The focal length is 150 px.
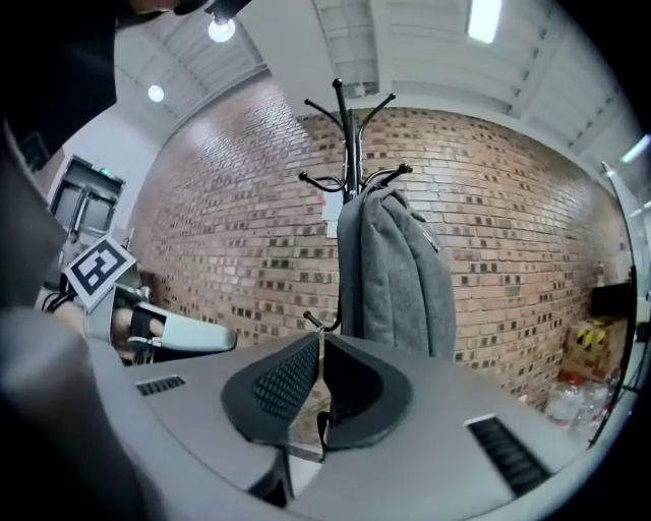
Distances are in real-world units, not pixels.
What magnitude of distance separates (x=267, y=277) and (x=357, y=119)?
126.8 cm

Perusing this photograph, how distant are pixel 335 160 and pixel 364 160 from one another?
0.597 feet

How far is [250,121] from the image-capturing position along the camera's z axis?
1261mm

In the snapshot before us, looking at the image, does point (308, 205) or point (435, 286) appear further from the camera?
point (308, 205)

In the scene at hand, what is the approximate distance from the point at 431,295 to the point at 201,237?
144.2 centimetres

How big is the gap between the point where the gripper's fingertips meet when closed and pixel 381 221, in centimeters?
12.9

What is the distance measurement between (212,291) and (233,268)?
0.259m

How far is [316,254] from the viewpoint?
0.778 meters

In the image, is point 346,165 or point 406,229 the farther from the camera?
point 346,165

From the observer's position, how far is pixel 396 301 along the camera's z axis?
140 mm

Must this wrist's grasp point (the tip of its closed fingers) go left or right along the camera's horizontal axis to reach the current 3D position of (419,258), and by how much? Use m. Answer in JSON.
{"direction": "right", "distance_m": 0.112}

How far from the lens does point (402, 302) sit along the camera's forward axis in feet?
0.458

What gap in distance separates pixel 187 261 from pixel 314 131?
1.468m

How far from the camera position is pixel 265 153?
1.047 metres

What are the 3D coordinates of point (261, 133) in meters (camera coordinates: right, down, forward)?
(-0.558, -1.149, 1.134)

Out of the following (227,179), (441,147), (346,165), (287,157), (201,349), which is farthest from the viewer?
(227,179)

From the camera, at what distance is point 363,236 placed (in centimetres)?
16.1

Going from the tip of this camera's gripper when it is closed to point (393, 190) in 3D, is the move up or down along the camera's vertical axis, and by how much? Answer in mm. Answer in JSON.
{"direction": "up", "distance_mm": 142}

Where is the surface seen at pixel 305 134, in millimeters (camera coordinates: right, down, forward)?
(-129, -939, 980)

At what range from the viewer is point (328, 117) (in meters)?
0.969

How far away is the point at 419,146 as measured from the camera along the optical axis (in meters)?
0.732

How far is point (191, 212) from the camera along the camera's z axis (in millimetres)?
1182

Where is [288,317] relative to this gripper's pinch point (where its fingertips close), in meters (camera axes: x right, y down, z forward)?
(-0.170, 0.253, 0.648)

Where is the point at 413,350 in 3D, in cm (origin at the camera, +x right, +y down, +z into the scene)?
(9.1, 9.2, 12.7)

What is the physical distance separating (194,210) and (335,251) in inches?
54.99

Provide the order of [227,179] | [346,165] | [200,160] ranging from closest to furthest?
1. [346,165]
2. [227,179]
3. [200,160]

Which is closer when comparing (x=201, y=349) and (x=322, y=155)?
(x=201, y=349)
